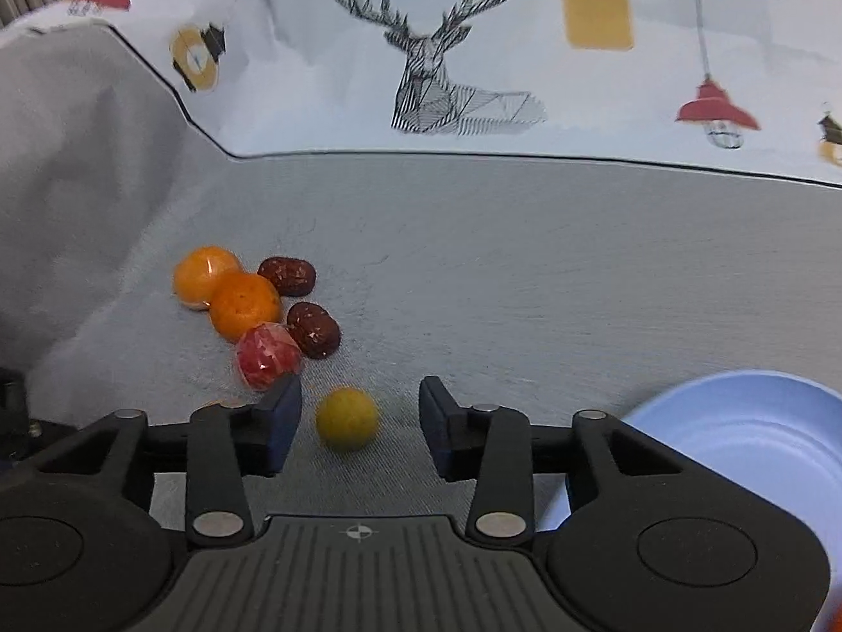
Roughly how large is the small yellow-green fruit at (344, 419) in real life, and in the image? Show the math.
Physical size: about 2.8 cm
Opposite edges: (315, 419), (379, 419)
Size in the image = 379 - 315 = 64 px
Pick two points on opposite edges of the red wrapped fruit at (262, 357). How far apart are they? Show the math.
Physical size: about 3.0 cm
Opposite edges: (239, 371), (293, 340)
Size in the image = sqrt((293 - 239)^2 + (371 - 340)^2) = 62 px
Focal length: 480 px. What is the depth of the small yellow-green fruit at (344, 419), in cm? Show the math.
Distance from the camera = focal length * physical size / size in the image = 480 * 2.8 / 64 = 21.0 cm
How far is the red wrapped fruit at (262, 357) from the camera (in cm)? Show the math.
Distance from the camera = focal length * physical size / size in the image = 480 * 3.0 / 62 = 23.2 cm
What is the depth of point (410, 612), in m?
0.04
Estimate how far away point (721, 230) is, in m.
0.24
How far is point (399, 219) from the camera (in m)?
0.30
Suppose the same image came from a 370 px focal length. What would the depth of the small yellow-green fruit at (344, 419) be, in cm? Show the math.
Distance from the camera = focal length * physical size / size in the image = 370 * 2.8 / 64 = 16.2 cm
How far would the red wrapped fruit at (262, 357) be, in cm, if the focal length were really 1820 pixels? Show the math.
Distance from the camera = focal length * physical size / size in the image = 1820 * 3.0 / 62 = 88.1 cm
